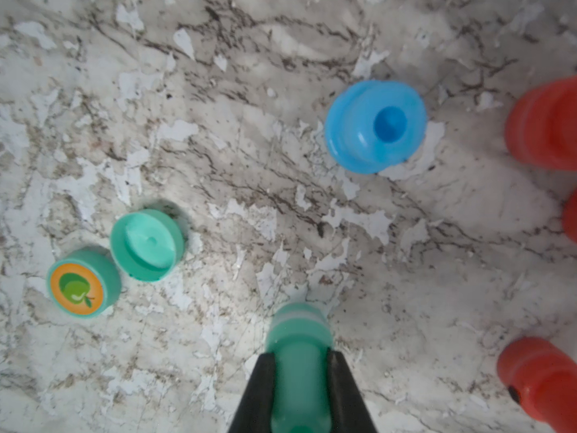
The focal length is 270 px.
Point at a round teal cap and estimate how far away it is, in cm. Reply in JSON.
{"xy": [145, 239], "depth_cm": 11.0}
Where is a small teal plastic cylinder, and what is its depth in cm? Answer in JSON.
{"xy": [300, 380], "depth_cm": 7.8}
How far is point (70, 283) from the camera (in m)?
0.109
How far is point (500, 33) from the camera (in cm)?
8.8
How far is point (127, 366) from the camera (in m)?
0.127
